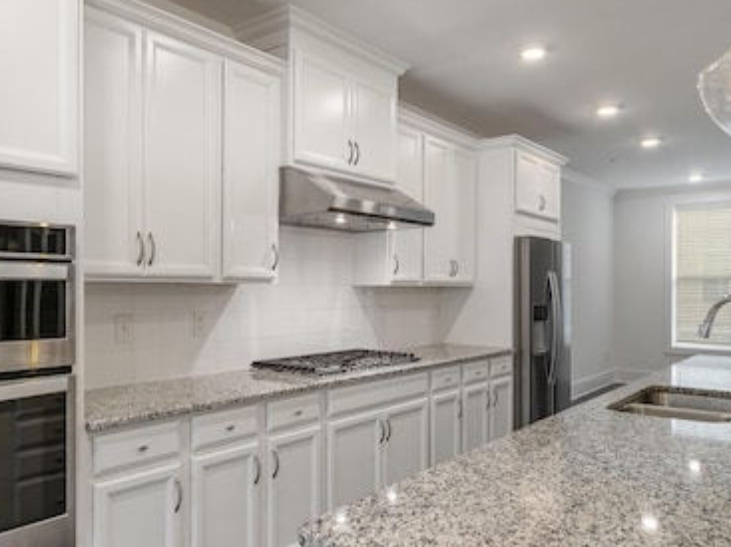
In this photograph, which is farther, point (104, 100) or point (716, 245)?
point (716, 245)

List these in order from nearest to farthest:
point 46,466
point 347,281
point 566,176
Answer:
point 46,466
point 347,281
point 566,176

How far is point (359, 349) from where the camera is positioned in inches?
156

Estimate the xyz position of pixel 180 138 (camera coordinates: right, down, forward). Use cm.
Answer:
(-78, -57, 256)

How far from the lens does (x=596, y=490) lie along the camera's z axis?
1301 millimetres

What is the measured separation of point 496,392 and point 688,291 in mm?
4763

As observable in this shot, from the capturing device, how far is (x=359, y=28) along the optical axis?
317cm

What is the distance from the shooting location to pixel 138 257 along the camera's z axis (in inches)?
95.1

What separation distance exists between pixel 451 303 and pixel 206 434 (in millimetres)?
2764

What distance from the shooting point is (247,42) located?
318 centimetres

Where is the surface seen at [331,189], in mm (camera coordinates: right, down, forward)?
(-164, -406, 2950)

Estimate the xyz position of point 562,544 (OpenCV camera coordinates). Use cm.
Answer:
(34, 47, 103)

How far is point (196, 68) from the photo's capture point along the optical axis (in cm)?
261

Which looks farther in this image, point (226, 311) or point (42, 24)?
point (226, 311)

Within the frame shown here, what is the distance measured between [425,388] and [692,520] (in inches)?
96.3

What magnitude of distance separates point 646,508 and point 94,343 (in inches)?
86.8

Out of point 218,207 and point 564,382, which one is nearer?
point 218,207

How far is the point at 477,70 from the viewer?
12.3 ft

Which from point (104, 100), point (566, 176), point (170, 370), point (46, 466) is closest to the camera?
point (46, 466)

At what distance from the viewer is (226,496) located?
2.44 meters

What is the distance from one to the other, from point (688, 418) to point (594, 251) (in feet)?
18.7

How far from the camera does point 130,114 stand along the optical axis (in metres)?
2.39

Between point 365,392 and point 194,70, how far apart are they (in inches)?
68.3
